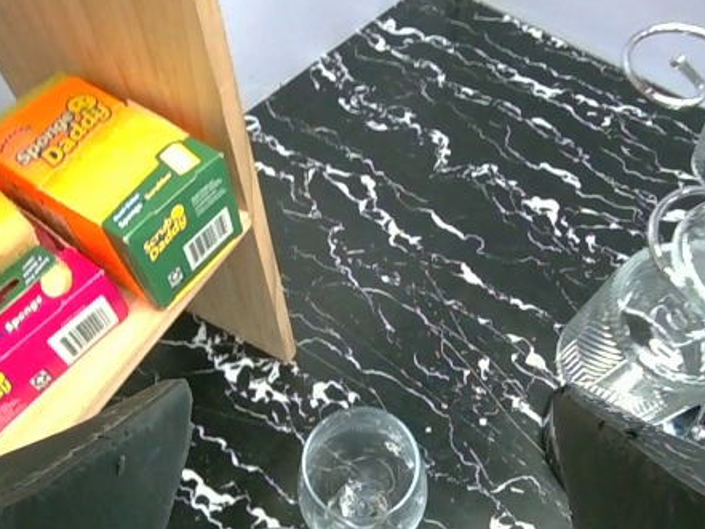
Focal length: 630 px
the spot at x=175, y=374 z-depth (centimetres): 57.3
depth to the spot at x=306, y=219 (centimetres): 67.4
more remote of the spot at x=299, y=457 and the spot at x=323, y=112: spot at x=323, y=112
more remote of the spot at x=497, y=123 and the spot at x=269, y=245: spot at x=497, y=123
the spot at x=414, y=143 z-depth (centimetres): 73.6
